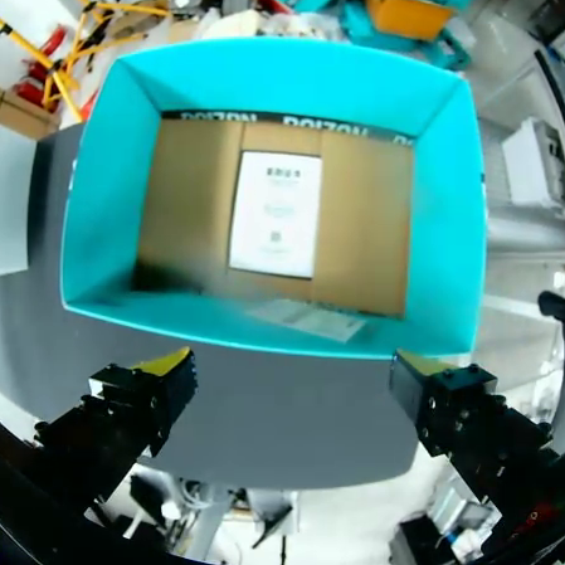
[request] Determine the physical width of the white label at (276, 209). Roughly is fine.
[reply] Around 11 centimeters, I'd say.
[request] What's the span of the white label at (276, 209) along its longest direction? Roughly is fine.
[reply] Estimated 16 centimeters.
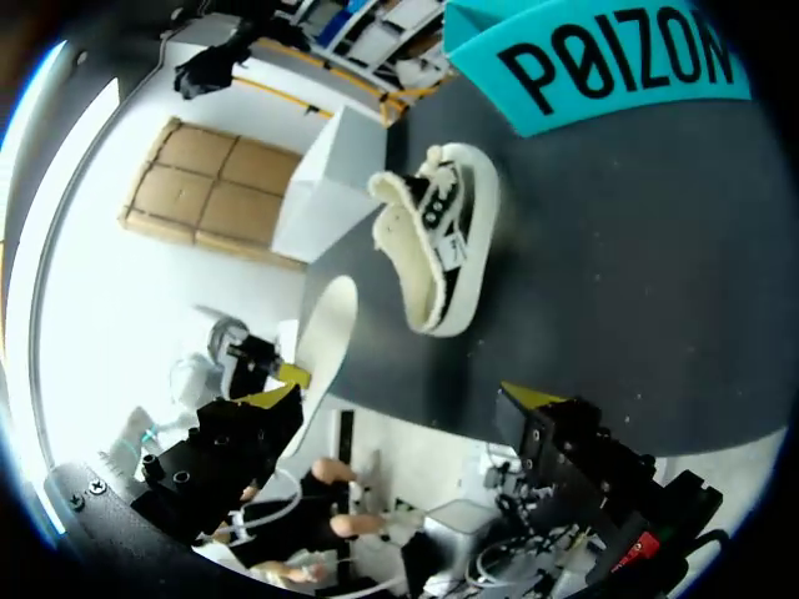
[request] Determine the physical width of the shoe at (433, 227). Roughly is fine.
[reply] Around 14 centimeters, I'd say.
